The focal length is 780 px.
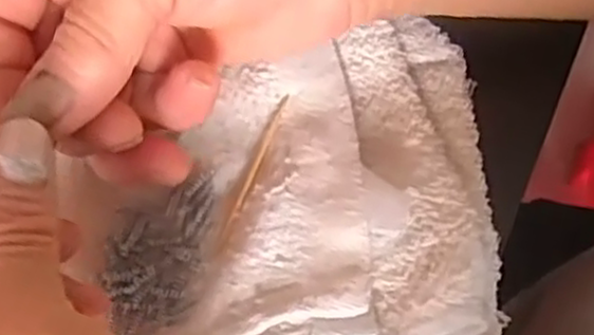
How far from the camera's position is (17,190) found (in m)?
0.19

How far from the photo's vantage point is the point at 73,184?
261 millimetres

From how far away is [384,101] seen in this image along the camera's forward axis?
0.29m

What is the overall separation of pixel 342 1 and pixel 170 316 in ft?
0.37

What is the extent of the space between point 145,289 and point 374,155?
0.09 m

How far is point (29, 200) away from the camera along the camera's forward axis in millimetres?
186

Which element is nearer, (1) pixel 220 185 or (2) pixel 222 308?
(2) pixel 222 308

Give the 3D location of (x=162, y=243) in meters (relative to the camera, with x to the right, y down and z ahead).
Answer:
(-0.045, 0.025, 0.259)

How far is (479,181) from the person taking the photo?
0.28m

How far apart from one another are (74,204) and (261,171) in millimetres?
64

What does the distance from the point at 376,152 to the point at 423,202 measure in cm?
2.4

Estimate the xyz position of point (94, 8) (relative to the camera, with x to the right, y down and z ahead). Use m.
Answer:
(-0.052, -0.041, 0.200)

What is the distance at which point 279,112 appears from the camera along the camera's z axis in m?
0.28

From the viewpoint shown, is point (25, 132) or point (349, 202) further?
point (349, 202)

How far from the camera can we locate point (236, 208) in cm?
26.4

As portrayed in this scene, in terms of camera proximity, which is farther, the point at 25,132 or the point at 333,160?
the point at 333,160

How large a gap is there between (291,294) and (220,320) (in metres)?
0.02

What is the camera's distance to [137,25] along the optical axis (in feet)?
0.67

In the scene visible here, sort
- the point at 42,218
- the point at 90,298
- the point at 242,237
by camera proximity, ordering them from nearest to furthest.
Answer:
the point at 42,218, the point at 90,298, the point at 242,237

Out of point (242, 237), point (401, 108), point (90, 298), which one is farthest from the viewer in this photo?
point (401, 108)

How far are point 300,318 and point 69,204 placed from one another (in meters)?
0.09

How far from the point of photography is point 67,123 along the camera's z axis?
0.21m

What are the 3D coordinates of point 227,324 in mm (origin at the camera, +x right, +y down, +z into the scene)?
(-22, 49, 244)
